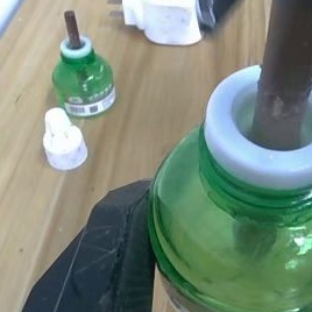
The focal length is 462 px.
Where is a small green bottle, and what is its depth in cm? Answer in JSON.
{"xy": [257, 234], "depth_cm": 7.3}
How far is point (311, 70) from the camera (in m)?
0.063
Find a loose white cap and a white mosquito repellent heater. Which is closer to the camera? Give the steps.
Loose white cap: at (63, 141), depth ~ 31.0 cm
White mosquito repellent heater: at (162, 6), depth ~ 38.6 cm
Depths: 31.0 < 38.6
Answer: loose white cap
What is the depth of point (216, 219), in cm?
7.4
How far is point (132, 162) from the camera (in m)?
0.318
